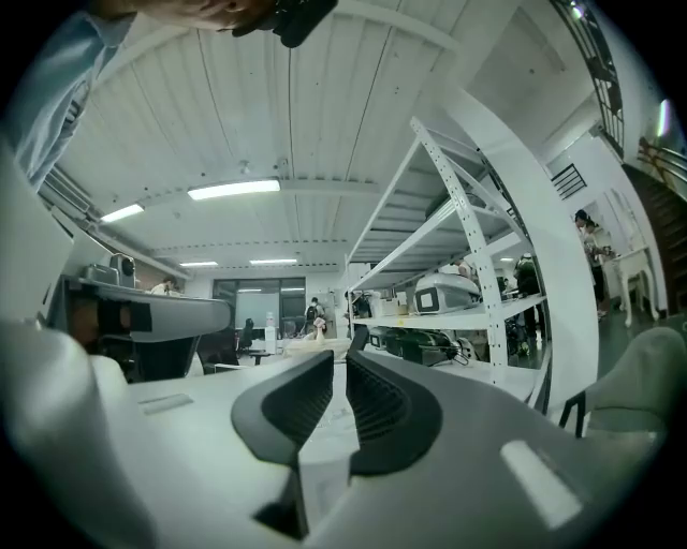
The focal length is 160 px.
What is the depth value of the spot at pixel (213, 151)? No need to be exact. -> 1.3 m
So how far is the spot at pixel (235, 206) from the spot at pixel (488, 311)? No need to be exact. -> 3.2 m
Which is the more faraway one, the spot at pixel (235, 206) or the spot at pixel (488, 311)? -> The spot at pixel (235, 206)
What distance separates the spot at pixel (344, 186) from the camera? No need to be exact. -> 2.1 m
How far back from the lens is the spot at pixel (213, 178)? No need to be exact. -> 1.7 m
What is the depth value of the spot at pixel (317, 161)? No need to be exact. -> 1.8 m
camera to the spot at pixel (221, 217) distance pls
No need to be exact. -> 2.5 m
